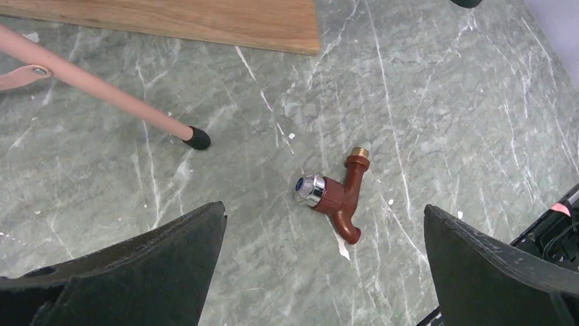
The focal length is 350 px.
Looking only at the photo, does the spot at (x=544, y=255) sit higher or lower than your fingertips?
Lower.
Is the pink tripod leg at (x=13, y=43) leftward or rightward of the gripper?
Left.
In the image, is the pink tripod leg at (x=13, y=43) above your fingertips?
Yes.
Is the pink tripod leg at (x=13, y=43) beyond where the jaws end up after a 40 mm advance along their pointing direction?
Yes.
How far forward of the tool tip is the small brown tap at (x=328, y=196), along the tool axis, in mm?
Around 123 mm.
